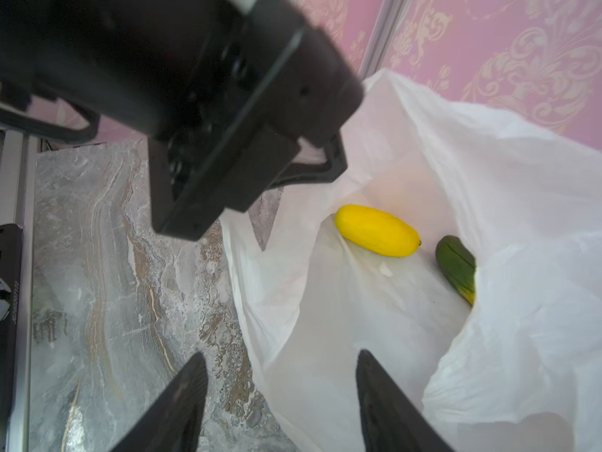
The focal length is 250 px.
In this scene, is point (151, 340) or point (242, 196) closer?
point (242, 196)

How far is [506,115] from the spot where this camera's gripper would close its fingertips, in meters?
0.16

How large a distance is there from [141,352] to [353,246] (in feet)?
0.93

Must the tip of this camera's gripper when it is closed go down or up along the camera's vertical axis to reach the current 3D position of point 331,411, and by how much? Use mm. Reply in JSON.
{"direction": "down", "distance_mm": 115}

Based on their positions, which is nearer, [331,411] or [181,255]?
[331,411]

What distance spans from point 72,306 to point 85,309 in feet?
0.05

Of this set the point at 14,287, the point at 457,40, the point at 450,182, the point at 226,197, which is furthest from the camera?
the point at 457,40

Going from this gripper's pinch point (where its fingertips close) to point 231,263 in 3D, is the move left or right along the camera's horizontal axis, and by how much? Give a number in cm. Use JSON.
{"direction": "left", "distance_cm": 3.5}

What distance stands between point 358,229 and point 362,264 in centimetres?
4.8

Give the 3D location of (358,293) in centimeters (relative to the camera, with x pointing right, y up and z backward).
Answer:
(7.1, -8.0, -33.1)

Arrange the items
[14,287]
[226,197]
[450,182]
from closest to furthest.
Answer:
[226,197], [450,182], [14,287]

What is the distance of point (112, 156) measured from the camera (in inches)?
14.91

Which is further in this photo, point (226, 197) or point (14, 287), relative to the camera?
point (14, 287)

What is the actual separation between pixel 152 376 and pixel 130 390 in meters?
0.02

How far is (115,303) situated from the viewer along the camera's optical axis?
254 millimetres

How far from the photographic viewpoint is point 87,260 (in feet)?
0.90

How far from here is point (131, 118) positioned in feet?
0.22

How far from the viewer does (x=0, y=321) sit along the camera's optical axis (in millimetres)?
212

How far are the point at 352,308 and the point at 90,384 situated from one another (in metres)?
0.27

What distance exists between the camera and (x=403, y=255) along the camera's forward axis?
14.19 inches

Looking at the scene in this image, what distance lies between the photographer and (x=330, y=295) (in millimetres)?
321

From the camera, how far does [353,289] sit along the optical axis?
33.4 centimetres

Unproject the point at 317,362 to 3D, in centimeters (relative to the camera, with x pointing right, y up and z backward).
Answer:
(1.6, -13.3, -27.0)

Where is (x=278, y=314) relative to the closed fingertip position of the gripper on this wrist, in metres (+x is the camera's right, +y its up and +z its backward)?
(-0.006, -0.007, -0.074)

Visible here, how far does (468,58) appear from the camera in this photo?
52.5cm

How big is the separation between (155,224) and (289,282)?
0.367ft

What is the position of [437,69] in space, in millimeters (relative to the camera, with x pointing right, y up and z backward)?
(295, 322, -576)
